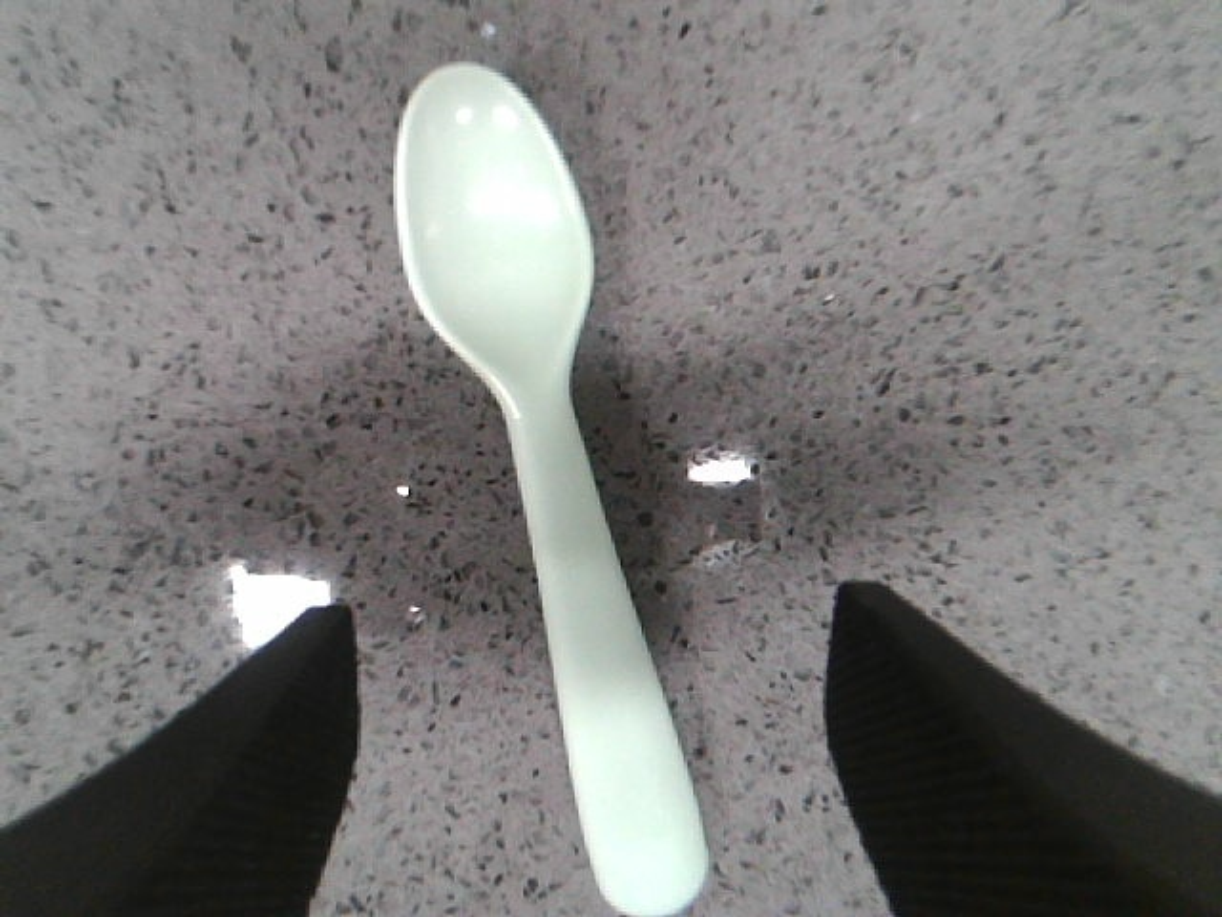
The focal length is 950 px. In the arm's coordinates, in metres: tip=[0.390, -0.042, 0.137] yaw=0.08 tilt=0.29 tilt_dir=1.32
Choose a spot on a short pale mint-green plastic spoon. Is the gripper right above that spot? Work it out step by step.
Short pale mint-green plastic spoon: at (493, 234)
Where the gripper would land: (553, 546)
Error right in the image: about -0.011 m
Error up in the image: about 0.057 m
Image right, in the arm's axes = (cos(yaw), sin(yaw)) = (cos(0.08), sin(0.08)) = (0.997, 0.080)
Image up, in the arm's axes = (-sin(yaw), cos(yaw)) = (-0.080, 0.997)
Move = error right * image right + error up * image up = -0.011 * (0.997, 0.080) + 0.057 * (-0.080, 0.997) = (-0.016, 0.056) m
Goal = tip + move = (0.390, -0.042) + (-0.016, 0.056) = (0.374, 0.014) m
Length of the move = sqrt((-0.016)^2 + 0.056^2) = 0.058 m
Lined up (within 0.02 m)? 0.058 >= 0.02, so no
